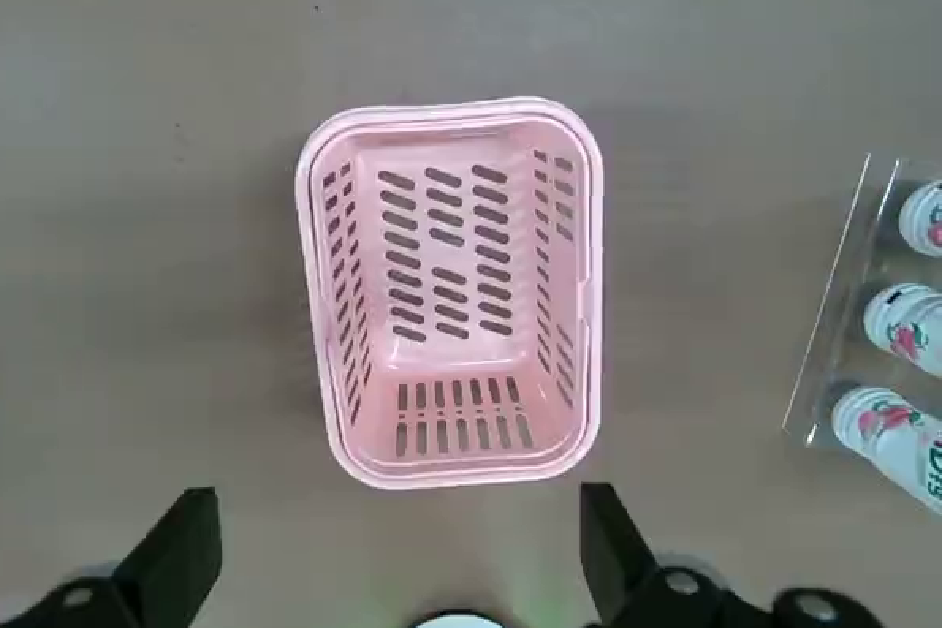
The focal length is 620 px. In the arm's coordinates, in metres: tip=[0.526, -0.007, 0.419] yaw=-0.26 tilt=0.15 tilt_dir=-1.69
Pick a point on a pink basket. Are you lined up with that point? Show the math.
Pink basket: at (453, 217)
Going straight down, the gripper lands at: (420, 214)
Error right in the picture ≈ 0.030 m
Error up in the picture ≈ -0.003 m
Picture right, in the arm's axes = (cos(yaw), sin(yaw)) = (cos(-0.26), sin(-0.26)) = (0.966, -0.257)
Picture up, in the arm's axes = (-sin(yaw), cos(yaw)) = (0.257, 0.966)
Move = error right * picture right + error up * picture up = 0.030 * (0.966, -0.257) + (-0.003) * (0.257, 0.966) = (0.028, -0.011) m
New position = tip + move = (0.526, -0.007) + (0.028, -0.011) = (0.554, -0.018) m
Length of the move = sqrt(0.028^2 + (-0.011)^2) = 0.030 m
Lined up (within 0.02 m)? 0.030 >= 0.02, so no
